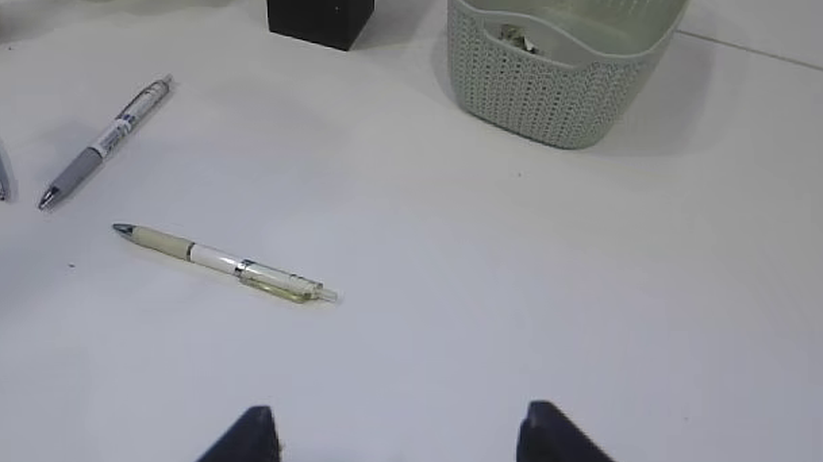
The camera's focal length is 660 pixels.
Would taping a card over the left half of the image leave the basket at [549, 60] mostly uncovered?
yes
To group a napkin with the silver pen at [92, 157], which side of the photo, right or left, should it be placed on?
left
